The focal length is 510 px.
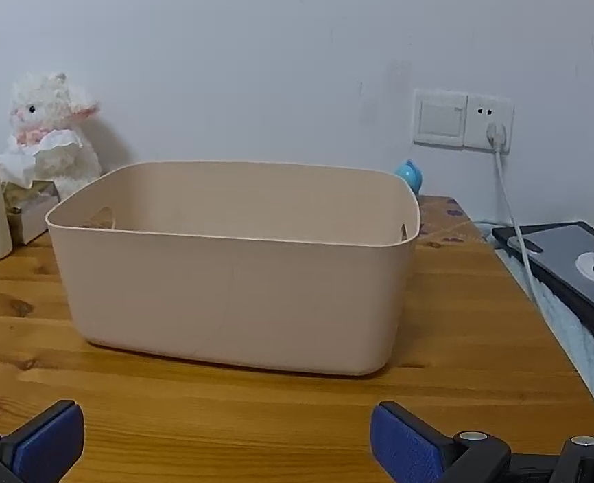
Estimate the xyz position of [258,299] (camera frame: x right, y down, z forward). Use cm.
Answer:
(-2.7, 4.1, 36.1)

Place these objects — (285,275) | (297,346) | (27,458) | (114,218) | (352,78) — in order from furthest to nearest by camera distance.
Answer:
(352,78)
(114,218)
(297,346)
(285,275)
(27,458)

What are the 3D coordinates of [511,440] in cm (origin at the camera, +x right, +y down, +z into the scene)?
(16.2, 14.1, 33.3)

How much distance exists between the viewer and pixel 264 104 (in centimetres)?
80.7

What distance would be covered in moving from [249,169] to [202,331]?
0.706 ft

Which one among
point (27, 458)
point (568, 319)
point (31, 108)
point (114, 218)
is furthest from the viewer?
point (31, 108)

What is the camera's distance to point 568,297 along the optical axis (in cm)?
65.1

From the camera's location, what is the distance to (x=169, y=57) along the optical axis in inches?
30.38

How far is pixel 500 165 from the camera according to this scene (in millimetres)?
835

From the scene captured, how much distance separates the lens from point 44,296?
50.3 cm

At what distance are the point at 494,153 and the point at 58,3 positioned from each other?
77.8cm

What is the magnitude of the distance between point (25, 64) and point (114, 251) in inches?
23.98

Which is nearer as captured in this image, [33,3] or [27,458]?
[27,458]

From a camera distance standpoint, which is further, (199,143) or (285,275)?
(199,143)

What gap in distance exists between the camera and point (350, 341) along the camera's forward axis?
373 mm

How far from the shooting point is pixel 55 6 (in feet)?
2.379

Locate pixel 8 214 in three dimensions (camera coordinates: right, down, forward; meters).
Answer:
(-0.389, -0.044, 0.618)

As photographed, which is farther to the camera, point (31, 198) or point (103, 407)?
point (31, 198)

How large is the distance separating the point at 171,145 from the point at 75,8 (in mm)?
292

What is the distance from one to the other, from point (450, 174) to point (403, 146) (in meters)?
0.097

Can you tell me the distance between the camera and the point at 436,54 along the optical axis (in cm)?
77.6

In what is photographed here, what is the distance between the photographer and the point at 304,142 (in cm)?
83.3

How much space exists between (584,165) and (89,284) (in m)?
0.859
